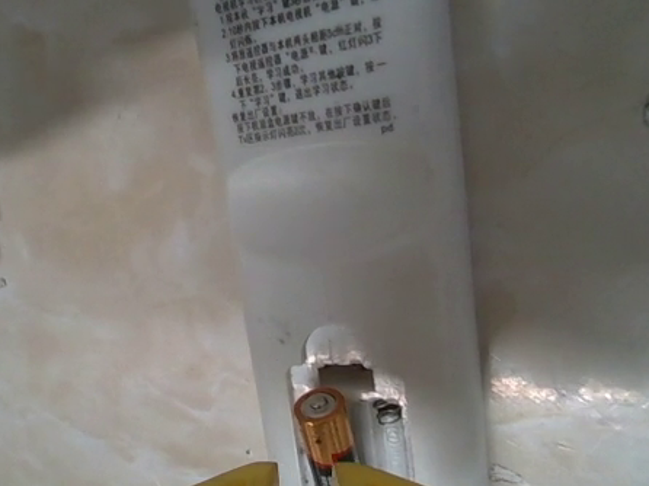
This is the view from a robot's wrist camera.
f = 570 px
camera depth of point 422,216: 10.2 cm
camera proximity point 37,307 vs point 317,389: Point 317,389
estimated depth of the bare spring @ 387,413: 11.2 cm
